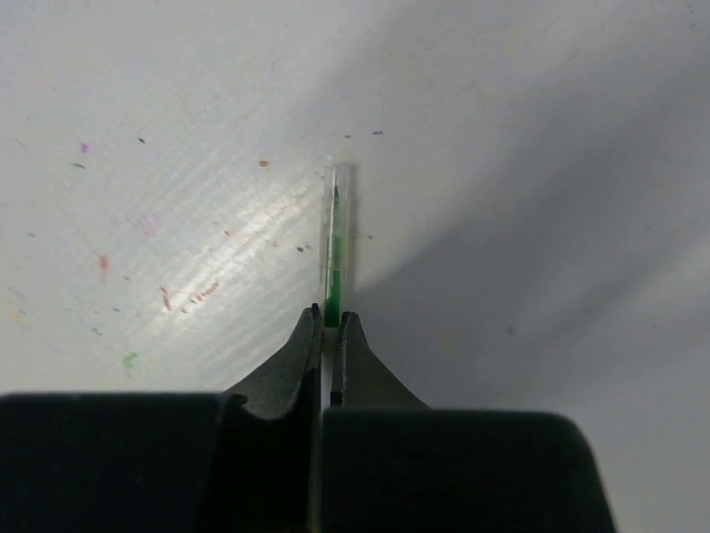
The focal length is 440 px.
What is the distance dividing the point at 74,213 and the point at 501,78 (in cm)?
15.7

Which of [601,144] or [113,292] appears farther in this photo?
[113,292]

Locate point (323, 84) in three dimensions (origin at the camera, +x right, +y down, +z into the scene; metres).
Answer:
(-0.010, -0.060, 0.141)

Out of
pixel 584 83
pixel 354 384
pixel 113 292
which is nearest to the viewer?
pixel 354 384

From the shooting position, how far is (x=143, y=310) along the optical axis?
163mm

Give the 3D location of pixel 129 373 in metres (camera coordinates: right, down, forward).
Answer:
(-0.088, 0.041, 0.169)

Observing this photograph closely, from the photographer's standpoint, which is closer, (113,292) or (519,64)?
(519,64)

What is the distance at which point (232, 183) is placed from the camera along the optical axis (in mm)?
150

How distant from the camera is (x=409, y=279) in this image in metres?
0.149

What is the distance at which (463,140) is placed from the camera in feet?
0.454

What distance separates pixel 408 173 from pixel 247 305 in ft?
0.241

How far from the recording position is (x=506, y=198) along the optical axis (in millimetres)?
140

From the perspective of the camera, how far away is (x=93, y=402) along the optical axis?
0.035 metres

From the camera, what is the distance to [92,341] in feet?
0.554

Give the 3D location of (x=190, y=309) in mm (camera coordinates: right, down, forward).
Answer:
(-61, 15, 161)

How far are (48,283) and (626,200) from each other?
0.684ft

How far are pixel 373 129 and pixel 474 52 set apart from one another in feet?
0.126

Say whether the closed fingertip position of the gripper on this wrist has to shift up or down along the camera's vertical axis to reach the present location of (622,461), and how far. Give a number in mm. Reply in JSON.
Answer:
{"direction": "down", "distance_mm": 50}

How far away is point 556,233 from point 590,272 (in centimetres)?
1.7

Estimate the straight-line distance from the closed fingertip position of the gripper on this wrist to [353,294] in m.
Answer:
0.011

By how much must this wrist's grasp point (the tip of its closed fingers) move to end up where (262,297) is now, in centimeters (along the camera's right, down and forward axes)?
(-2.7, -0.8, 0.7)

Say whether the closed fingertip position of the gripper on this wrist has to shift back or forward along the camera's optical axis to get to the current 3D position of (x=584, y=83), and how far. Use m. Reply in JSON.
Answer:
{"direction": "back", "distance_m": 0.018}

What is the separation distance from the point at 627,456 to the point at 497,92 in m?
0.132

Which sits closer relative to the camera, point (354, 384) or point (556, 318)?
point (354, 384)

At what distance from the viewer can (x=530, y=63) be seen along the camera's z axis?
132 mm

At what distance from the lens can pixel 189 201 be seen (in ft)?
0.504

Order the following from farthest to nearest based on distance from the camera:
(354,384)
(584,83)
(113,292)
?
(113,292), (584,83), (354,384)
